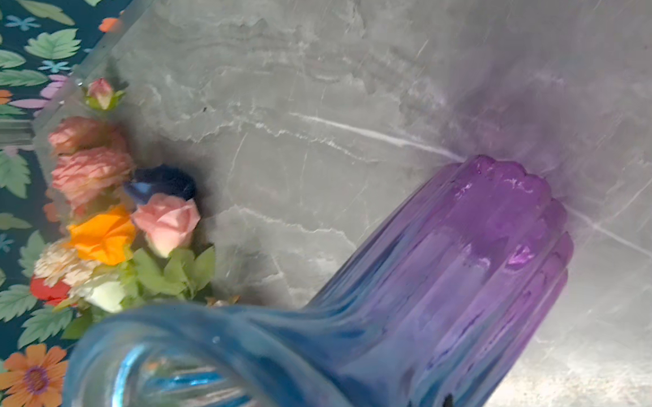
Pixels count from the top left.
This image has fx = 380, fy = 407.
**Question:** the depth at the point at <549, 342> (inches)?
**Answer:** 9.4 inches

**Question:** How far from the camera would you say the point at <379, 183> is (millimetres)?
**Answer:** 317 millimetres

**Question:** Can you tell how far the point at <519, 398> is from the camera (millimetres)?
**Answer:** 261 millimetres

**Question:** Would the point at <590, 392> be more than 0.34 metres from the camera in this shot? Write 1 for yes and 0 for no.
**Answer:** 0

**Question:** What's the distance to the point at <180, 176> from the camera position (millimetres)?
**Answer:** 483 millimetres

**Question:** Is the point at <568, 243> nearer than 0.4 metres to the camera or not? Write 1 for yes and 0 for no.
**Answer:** 1

